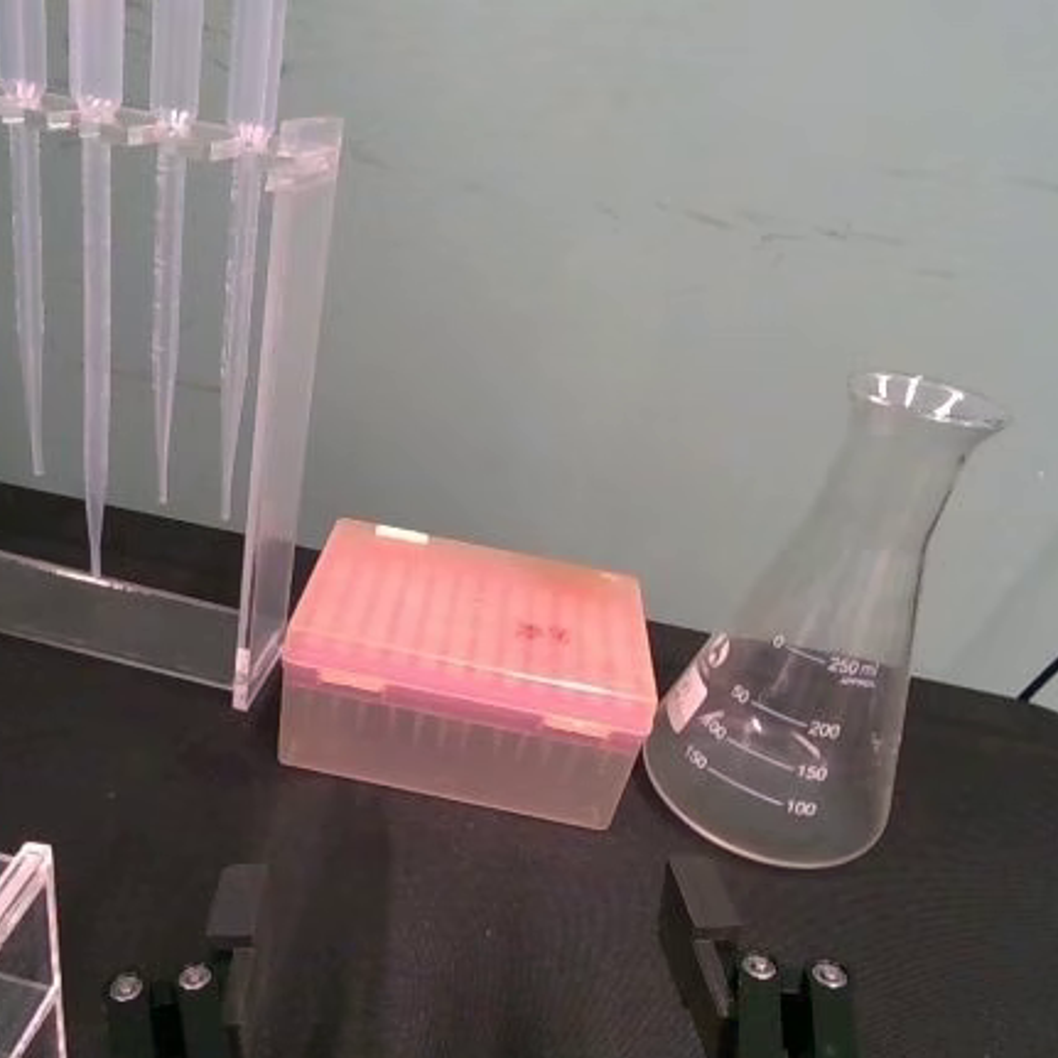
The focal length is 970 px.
Query: Quick check: width of the pink tip box near 472,666?
Result: about 115 millimeters
Query: distance the pink tip box near 472,666 and the conical flask near 821,671
Result: about 105 millimeters
